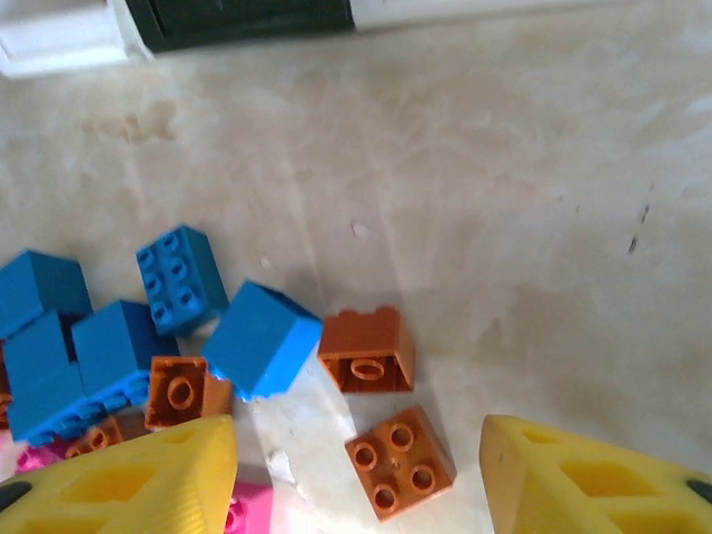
After rotating the image 360 degrees, is the orange-brown brick at pixel (404, 467) on the left or right of the blue brick at pixel (40, 283)? Return JSON.
Answer: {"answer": "right"}
If a laser pointer's dot moved from the orange-brown brick at pixel (404, 467) to the blue brick at pixel (40, 283) on a screen displaying this picture, would it travel right or left? Return JSON.
Answer: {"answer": "left"}
